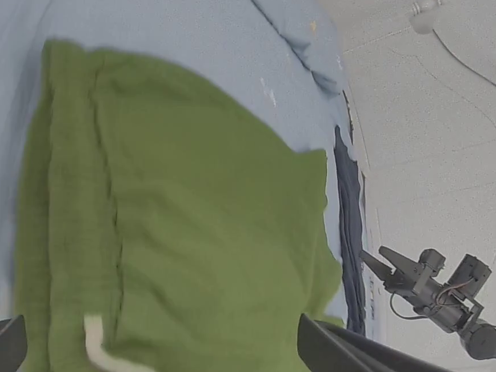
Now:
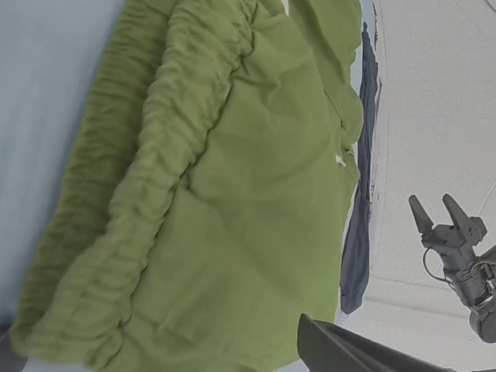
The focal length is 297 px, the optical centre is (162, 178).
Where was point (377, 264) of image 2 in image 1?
hidden
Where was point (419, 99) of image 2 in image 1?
[405, 182]
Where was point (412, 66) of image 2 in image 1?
[392, 148]
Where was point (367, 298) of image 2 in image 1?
out of view
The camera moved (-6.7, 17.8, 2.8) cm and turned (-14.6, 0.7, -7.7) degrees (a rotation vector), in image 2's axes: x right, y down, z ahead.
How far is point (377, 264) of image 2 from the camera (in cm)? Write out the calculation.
Match in image 1: hidden, so can't triangulate
Depth ≈ 80.1 cm
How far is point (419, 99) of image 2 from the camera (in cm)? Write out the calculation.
Match in image 1: (405, 182)
Lens distortion: too large to triangulate
Depth ≈ 78.2 cm
